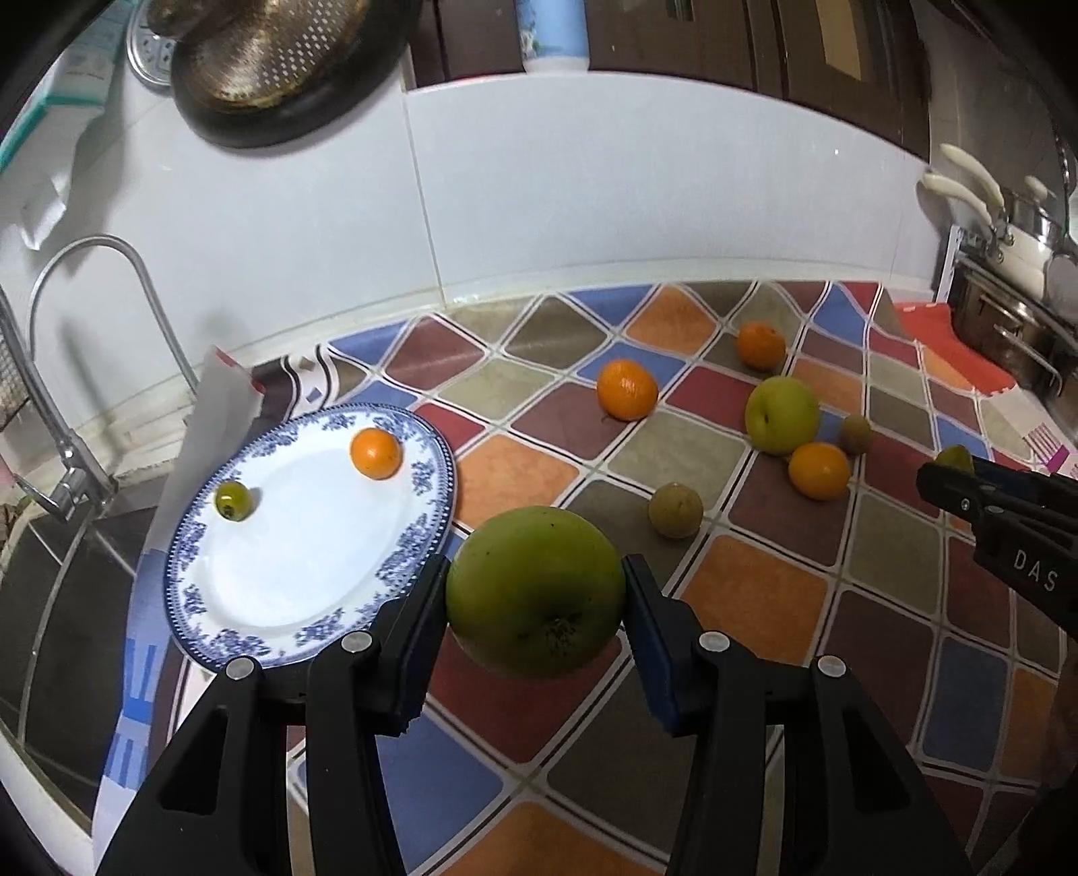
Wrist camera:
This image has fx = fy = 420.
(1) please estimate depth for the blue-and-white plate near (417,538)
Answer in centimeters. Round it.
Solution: The blue-and-white plate near (417,538) sits about 20 cm away.
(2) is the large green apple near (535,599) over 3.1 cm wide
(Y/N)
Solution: Y
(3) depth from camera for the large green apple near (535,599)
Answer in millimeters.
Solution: 92 mm.
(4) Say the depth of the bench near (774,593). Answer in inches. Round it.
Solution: I'd say 7 in.
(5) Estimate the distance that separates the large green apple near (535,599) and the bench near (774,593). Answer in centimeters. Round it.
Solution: Around 14 cm, point to point.
